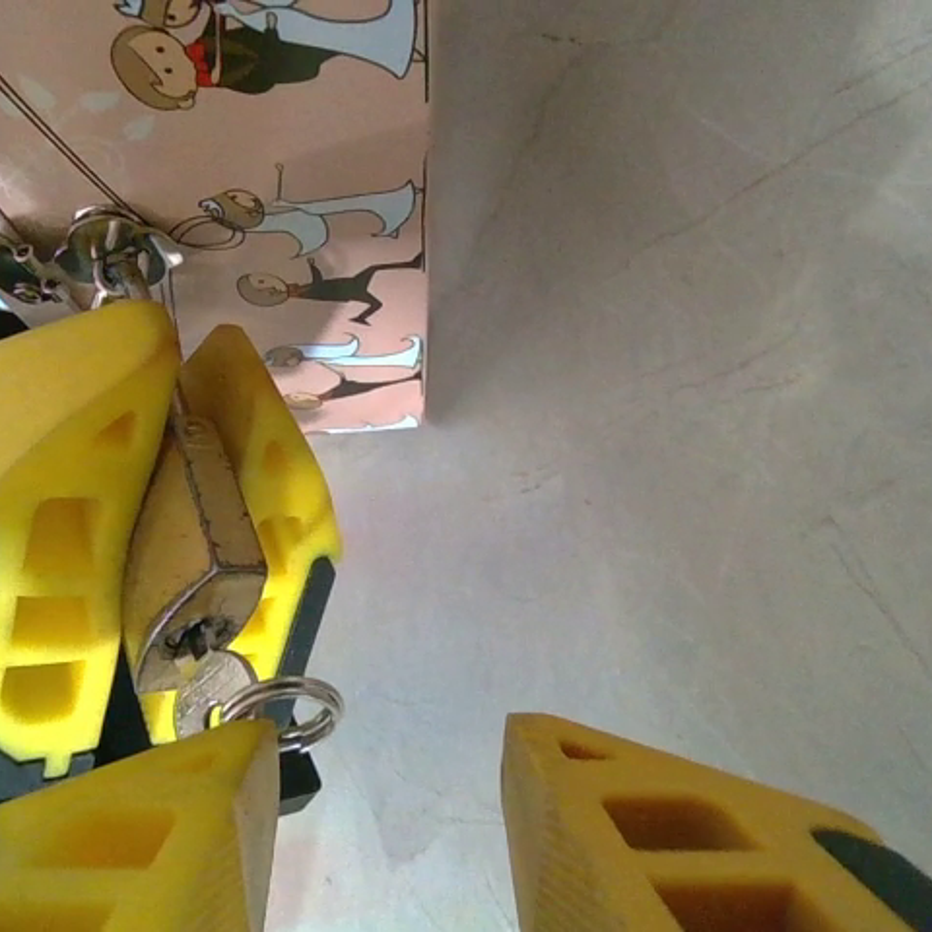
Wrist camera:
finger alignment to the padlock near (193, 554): 0.9 in left, 0.9 in up.
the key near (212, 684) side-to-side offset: 1.0 in left.
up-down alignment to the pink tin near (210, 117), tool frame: 2.7 in up.
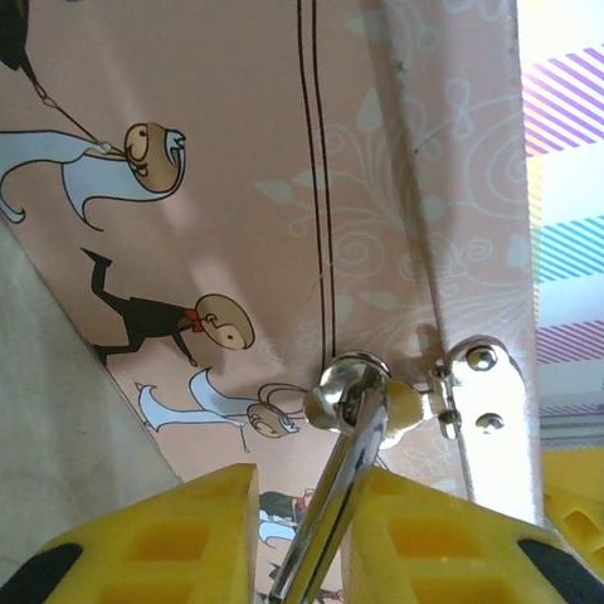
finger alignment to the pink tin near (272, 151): 0.1 in left, 2.4 in up.
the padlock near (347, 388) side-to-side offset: 0.4 in right.
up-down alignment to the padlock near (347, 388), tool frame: 0.8 in up.
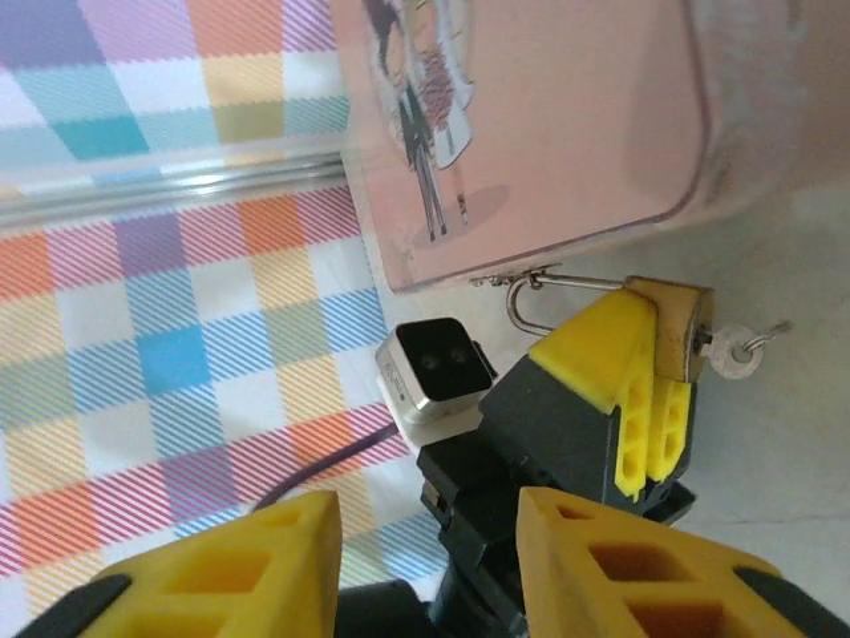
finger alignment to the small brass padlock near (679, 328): 3.0 in right, 0.0 in up.
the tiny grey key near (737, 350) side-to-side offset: 4.0 in right.
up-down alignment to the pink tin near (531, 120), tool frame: 2.3 in up.
